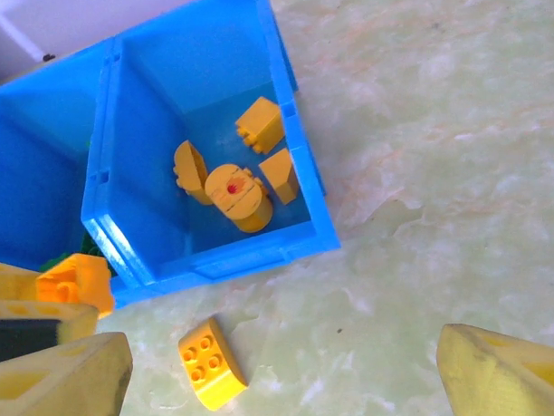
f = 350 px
### Of pixel 26,84 and the loose yellow lego at 211,362, which is a longer way from the camera?
Pixel 26,84.

### what depth is pixel 214,180 at
12.6in.

### What is the distance between the camera and pixel 382,92?
13.8in.

### In this image, which is closer: pixel 234,24 or pixel 533,140?
Pixel 533,140.

### Guess how far pixel 399,209 is from the lens.
11.6in.

### Let me know the depth of pixel 38,408.
2.4in.

### Not the pixel distance, the real one: how far is pixel 399,209 from the loose yellow lego at 211,362?
7.6in.

